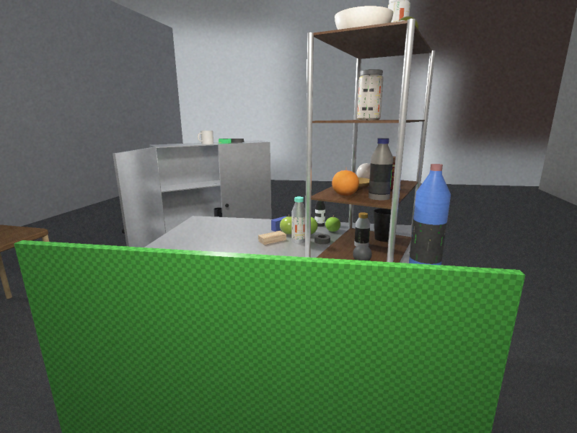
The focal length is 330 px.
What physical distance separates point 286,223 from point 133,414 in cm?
73.9

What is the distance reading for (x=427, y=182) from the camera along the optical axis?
2.946 ft

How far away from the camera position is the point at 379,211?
1.232 meters

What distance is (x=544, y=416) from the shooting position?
1.206 m

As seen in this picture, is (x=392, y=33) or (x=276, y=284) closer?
(x=276, y=284)

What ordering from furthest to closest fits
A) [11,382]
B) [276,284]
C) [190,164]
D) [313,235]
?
1. [190,164]
2. [11,382]
3. [313,235]
4. [276,284]

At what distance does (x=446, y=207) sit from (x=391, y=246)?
18.7 cm

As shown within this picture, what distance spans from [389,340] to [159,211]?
1.874 m

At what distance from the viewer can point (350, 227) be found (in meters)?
1.342

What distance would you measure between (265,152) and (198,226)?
48.48 inches

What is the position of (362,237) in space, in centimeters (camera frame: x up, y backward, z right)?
(-7.2, -113.3, 25.1)

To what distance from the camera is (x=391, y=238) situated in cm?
85.5

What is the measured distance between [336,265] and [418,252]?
1.416 feet

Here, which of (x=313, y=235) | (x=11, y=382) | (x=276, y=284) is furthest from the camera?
(x=11, y=382)

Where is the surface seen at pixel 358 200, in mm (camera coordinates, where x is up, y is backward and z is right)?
(45, -915, 193)

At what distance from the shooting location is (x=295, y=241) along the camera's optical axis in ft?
3.935

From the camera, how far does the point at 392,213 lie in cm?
83.8

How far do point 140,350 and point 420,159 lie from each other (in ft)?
3.331

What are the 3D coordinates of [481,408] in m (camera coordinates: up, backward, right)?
(-0.370, -0.644, 0.373)

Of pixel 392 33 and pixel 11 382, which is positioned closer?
pixel 392 33

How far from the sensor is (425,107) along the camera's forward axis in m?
1.104

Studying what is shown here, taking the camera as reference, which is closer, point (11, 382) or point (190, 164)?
point (11, 382)

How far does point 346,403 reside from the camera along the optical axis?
2.269 feet
